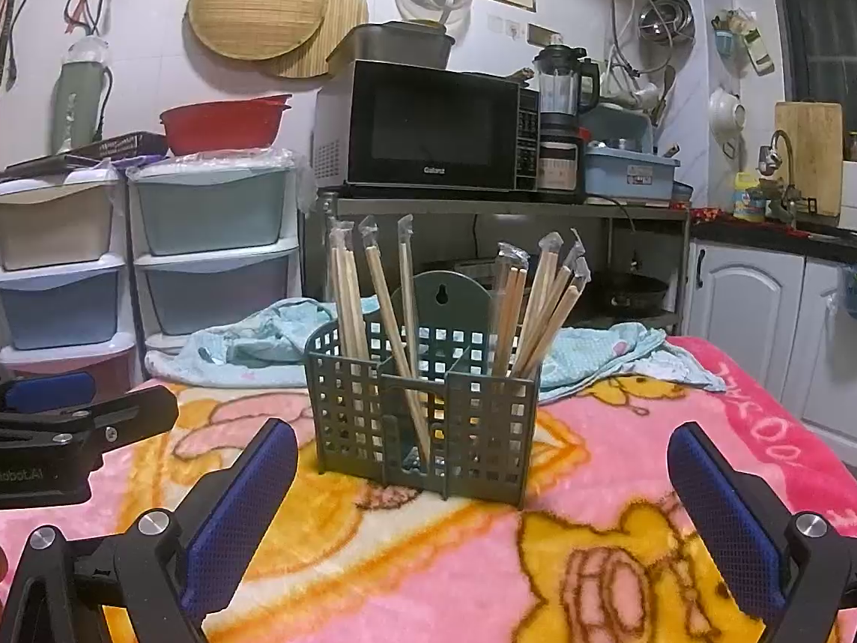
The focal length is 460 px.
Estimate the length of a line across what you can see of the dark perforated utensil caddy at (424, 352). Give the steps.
Physical size ≈ 17.5 cm
Opposite edges: (408, 485), (435, 271)
Size in pixels = √((435 − 408)² + (485 − 271)²) = 216 px
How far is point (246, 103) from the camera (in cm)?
73.5
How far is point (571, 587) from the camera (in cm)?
23.9
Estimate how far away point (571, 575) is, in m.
0.250
